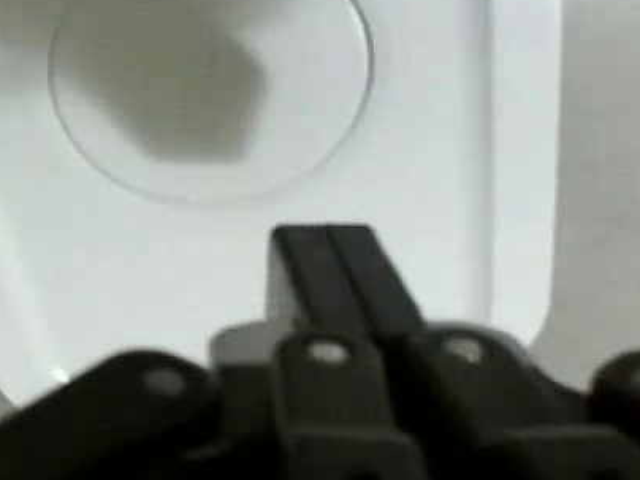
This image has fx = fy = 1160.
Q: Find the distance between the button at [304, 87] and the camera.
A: Estimated at 0.182 meters.
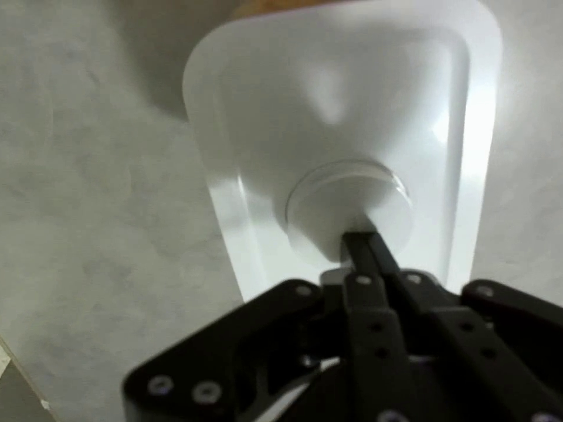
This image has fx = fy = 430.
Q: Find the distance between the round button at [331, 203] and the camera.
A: Estimated at 0.162 meters.
